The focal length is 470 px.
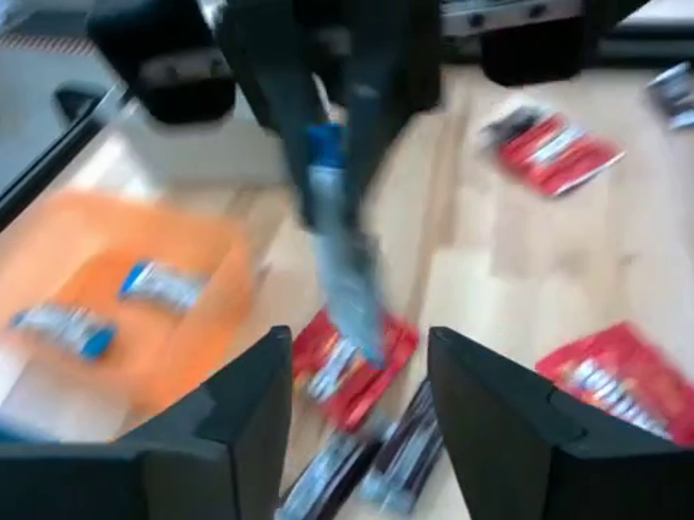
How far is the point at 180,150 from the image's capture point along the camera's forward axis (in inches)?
16.41

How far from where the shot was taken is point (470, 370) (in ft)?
0.272

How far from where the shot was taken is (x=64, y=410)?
30.5 centimetres

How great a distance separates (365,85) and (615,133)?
0.384 m

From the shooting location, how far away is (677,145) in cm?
42.3

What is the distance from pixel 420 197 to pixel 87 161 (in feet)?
1.182

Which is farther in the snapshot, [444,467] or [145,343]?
[145,343]

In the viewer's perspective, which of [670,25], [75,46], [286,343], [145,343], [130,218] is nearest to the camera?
[286,343]

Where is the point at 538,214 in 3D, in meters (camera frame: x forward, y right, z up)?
(0.384, 0.152, 0.036)

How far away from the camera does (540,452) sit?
0.062 m

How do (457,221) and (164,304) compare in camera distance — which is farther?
(457,221)

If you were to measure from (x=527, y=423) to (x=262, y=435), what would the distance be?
3.9 cm

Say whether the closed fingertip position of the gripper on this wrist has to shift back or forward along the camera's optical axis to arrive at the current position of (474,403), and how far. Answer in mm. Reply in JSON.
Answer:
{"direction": "back", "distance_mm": 28}

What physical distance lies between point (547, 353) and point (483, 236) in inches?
4.19

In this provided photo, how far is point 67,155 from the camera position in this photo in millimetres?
493

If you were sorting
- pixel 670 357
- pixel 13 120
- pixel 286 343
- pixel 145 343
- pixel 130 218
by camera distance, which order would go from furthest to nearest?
1. pixel 13 120
2. pixel 130 218
3. pixel 145 343
4. pixel 670 357
5. pixel 286 343

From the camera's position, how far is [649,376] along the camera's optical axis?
0.283 metres

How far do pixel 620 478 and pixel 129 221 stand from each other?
1.229ft

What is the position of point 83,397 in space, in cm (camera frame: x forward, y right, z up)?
(31.0, -18.3, -9.5)

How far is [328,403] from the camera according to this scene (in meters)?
0.282

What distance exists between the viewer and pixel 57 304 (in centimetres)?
36.7

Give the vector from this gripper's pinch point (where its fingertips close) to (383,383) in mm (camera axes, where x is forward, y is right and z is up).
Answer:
(184, 19, -57)

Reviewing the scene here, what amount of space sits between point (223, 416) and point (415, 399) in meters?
0.236

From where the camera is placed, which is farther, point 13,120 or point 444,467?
point 13,120

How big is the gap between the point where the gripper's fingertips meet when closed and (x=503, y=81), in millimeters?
133

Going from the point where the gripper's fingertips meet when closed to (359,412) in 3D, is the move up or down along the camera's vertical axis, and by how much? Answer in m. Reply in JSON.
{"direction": "down", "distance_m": 0.071}

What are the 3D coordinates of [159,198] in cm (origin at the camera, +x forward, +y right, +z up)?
(44.2, -18.1, 5.9)
